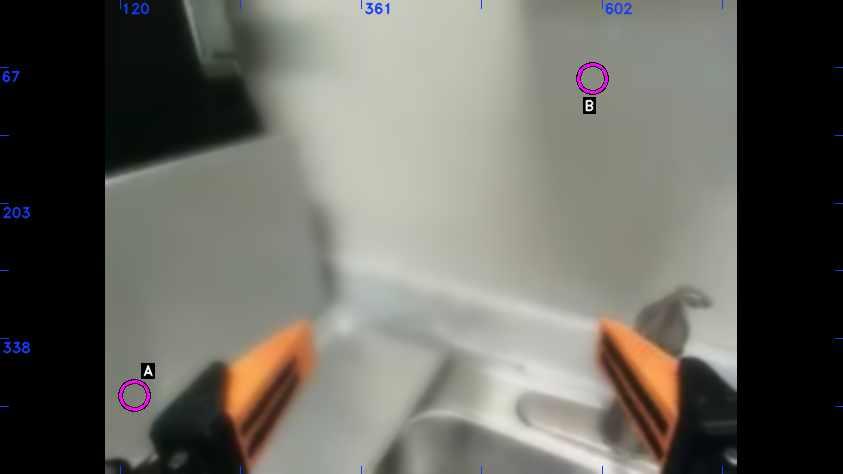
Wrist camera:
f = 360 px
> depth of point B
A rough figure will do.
Approximately 367mm
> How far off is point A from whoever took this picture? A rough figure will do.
Approximately 385mm
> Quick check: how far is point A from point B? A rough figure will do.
Approximately 577mm
